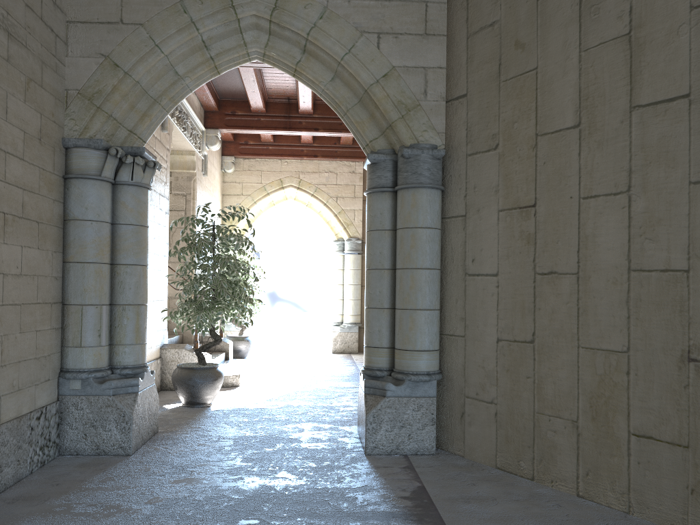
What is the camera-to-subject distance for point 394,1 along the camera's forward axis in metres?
3.45

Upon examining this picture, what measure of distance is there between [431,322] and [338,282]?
5.98 metres

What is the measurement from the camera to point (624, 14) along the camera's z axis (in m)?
2.59

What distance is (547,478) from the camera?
2895 millimetres

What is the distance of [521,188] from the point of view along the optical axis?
3067 mm

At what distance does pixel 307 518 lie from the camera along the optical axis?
243 centimetres

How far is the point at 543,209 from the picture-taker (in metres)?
2.95

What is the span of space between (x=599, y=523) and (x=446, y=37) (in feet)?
8.66

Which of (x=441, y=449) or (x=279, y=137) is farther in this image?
(x=279, y=137)

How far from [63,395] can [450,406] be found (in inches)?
84.8

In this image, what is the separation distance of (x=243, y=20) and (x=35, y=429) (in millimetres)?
2476

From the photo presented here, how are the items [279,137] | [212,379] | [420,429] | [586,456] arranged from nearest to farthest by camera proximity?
[586,456]
[420,429]
[212,379]
[279,137]

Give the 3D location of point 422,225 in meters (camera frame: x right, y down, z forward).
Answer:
(0.41, -0.37, 3.42)

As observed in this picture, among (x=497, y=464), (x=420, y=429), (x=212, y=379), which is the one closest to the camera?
(x=497, y=464)

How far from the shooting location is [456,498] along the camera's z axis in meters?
2.70

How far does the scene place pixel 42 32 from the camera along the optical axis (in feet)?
9.99

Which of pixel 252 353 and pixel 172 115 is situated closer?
pixel 172 115

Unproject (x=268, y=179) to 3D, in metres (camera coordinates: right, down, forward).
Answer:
(-1.24, -1.69, 9.18)

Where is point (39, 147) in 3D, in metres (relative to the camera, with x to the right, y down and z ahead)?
(-1.56, -0.72, 3.04)

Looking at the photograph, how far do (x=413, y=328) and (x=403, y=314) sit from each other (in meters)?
0.10

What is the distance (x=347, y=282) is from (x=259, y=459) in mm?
6052

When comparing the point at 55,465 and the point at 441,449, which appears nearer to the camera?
the point at 55,465

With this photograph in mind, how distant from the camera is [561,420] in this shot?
112 inches
